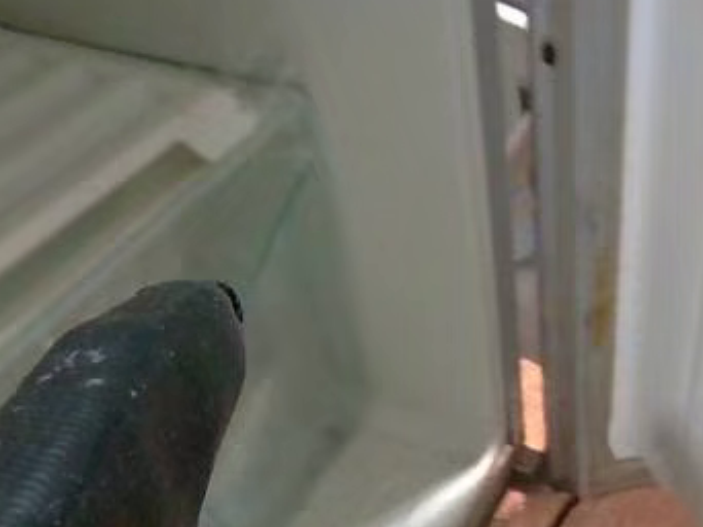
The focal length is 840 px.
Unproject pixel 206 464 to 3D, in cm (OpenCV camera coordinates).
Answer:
(-1.5, 2.1, 9.1)

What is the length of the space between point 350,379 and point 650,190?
0.221 meters

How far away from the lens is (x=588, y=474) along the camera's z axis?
467mm

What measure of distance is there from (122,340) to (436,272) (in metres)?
0.329

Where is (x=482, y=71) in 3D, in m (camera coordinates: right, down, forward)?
(0.050, -0.073, 0.317)

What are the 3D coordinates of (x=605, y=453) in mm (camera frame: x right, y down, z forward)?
(139, 105, 448)

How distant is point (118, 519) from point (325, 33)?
0.290m

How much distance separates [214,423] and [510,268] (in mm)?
302

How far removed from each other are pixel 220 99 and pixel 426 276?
0.136 meters

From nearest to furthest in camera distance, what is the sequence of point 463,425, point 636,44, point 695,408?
point 636,44, point 695,408, point 463,425

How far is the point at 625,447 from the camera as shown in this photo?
1.388 feet

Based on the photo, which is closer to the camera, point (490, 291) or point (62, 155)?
point (62, 155)

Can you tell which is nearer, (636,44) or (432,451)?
(636,44)

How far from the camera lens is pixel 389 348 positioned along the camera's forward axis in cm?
45.4

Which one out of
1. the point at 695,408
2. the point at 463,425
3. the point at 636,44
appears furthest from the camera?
the point at 463,425

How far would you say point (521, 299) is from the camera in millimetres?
391

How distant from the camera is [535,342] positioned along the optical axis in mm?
406

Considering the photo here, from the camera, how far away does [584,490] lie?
47.7cm

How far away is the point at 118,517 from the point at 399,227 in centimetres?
32.8

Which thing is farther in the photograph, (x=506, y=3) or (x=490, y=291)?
(x=490, y=291)

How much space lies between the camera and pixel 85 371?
0.074m

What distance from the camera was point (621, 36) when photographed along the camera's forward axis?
27.9 centimetres

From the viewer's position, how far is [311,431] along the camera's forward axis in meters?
0.462
